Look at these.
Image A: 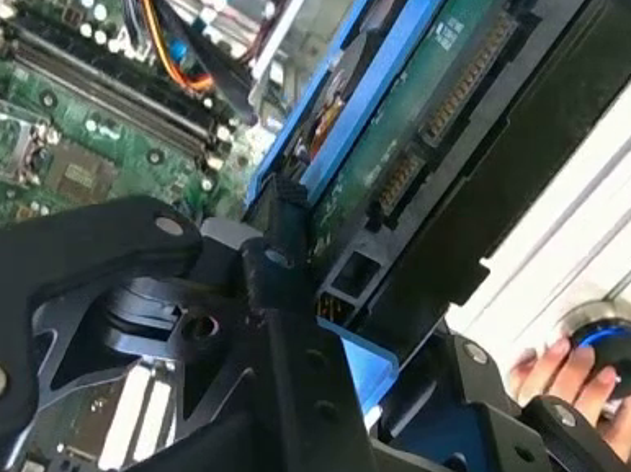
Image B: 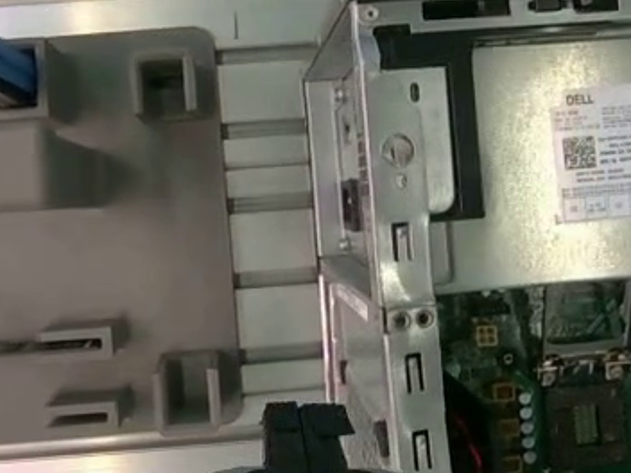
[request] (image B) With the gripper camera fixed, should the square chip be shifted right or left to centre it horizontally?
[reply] Left
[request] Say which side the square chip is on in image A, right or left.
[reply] Left
